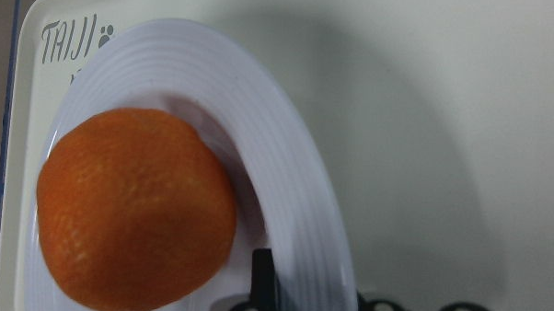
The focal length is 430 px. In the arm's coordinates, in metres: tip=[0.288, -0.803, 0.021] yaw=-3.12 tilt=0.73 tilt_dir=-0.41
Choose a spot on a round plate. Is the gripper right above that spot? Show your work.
Round plate: at (177, 66)
Where the gripper would land: (309, 275)
Offset right in the image ≈ -0.021 m
Offset up in the image ≈ 0.078 m
Image right, in the arm's axes = (cos(yaw), sin(yaw)) = (cos(-3.12), sin(-3.12)) = (-1.000, -0.022)
Image up, in the arm's axes = (-sin(yaw), cos(yaw)) = (0.022, -1.000)
Move = offset right * image right + offset up * image up = -0.021 * (-1.000, -0.022) + 0.078 * (0.022, -1.000) = (0.023, -0.078) m
Goal = tip + move = (0.288, -0.803) + (0.023, -0.078) = (0.311, -0.881) m
Distance to move = sqrt(0.023^2 + (-0.078)^2) = 0.081 m
Lined up (within 0.02 m)? 0.081 >= 0.02, so no
